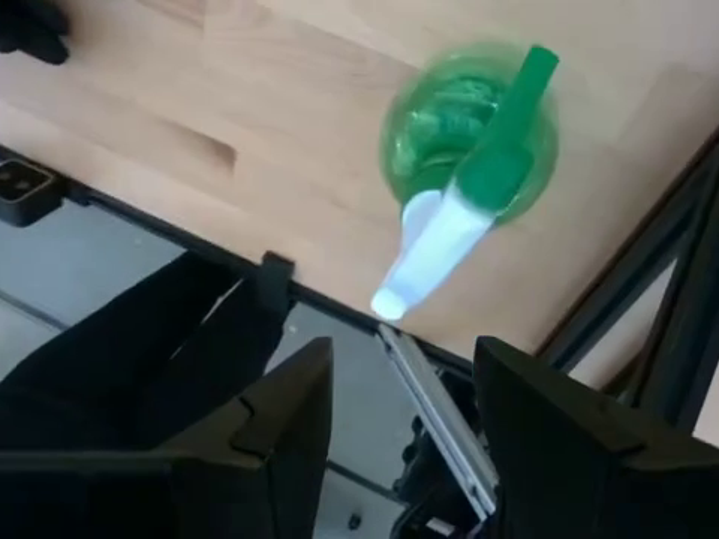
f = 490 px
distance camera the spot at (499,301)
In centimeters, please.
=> I'd estimate 34.9 cm.
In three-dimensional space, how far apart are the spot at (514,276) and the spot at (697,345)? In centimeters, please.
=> About 13.9 cm, straight-line.
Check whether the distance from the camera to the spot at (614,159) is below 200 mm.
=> No.
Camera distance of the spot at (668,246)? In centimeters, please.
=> 26.4 cm, roughly.
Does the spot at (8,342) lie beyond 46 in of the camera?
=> Yes.
